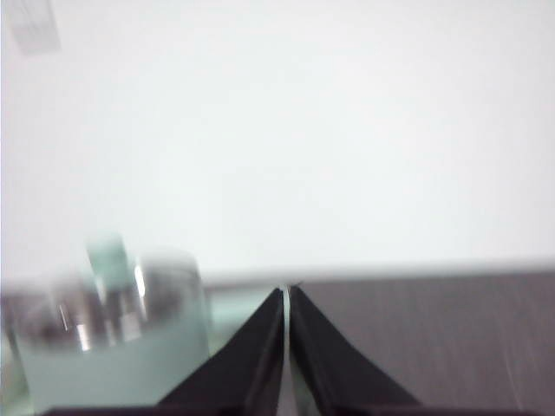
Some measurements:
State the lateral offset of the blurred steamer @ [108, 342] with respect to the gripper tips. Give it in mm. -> 132 left
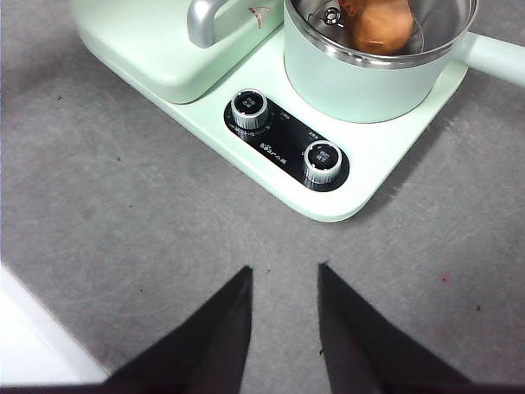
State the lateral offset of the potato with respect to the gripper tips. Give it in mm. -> 73 right
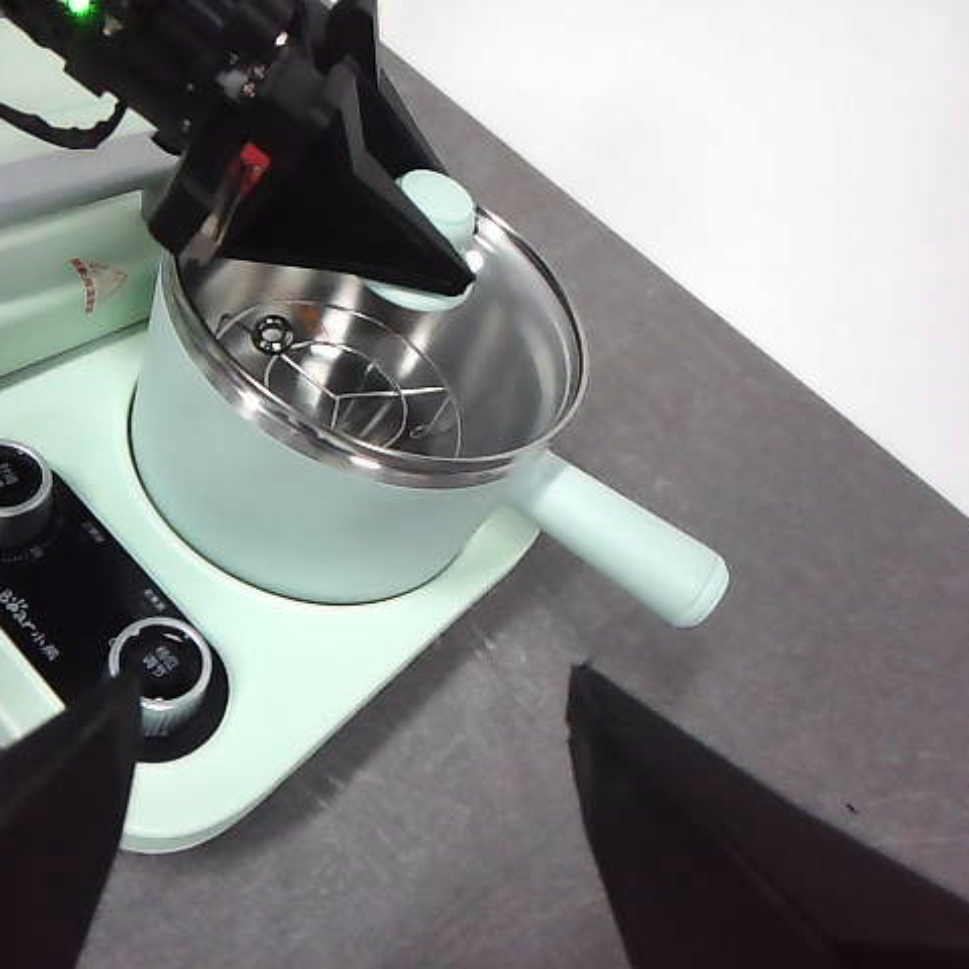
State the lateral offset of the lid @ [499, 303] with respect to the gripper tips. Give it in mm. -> 57 right
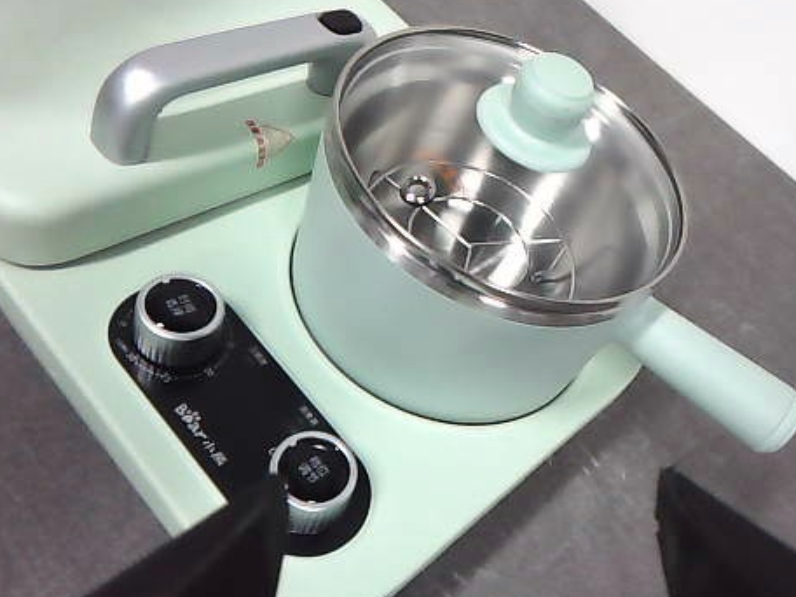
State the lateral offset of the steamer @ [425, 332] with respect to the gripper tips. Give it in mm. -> 18 left
